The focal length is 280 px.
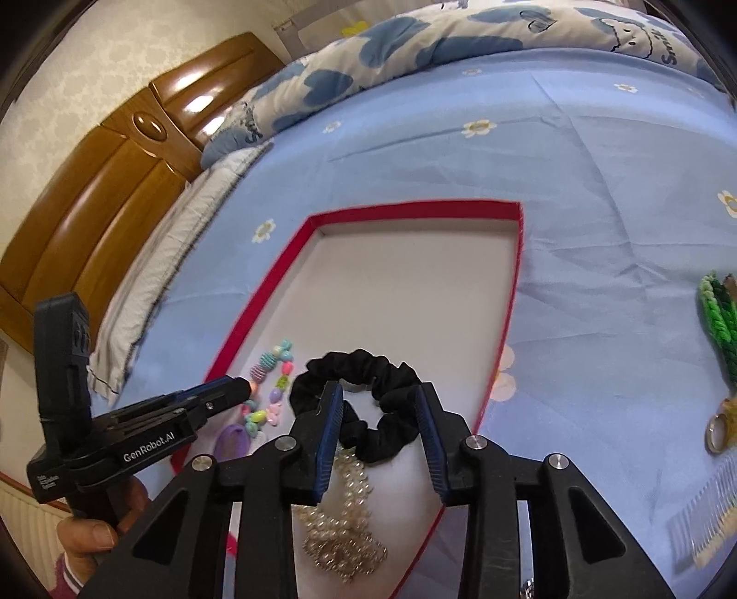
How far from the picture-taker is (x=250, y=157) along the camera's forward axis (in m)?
0.613

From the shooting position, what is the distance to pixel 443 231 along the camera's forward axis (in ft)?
0.710

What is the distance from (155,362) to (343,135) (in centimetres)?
50.1

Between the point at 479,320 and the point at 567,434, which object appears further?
the point at 479,320

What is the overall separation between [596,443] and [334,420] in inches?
5.03

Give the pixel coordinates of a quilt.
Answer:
[415, 51]

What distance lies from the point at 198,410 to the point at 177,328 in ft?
0.952

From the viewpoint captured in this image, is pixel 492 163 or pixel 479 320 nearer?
pixel 479 320

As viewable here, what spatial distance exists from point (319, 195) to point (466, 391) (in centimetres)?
30.7

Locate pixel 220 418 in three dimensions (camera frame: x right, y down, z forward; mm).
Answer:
(-131, 87, 204)

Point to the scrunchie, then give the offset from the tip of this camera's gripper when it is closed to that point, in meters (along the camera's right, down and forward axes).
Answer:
(364, 396), offset (-0.007, 0.013, 0.040)

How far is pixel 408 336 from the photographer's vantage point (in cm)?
18.2

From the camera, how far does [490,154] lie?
0.242 meters

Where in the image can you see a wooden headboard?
(115, 184)

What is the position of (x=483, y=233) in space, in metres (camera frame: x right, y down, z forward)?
(0.082, -0.063, 0.198)

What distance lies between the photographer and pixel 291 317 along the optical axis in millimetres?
244

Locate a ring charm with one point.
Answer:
(719,433)

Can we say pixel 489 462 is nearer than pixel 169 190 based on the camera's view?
Yes

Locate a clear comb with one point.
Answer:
(710, 512)

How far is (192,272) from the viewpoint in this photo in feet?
1.423

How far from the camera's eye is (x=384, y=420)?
0.467 feet

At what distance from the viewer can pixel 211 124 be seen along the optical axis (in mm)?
828
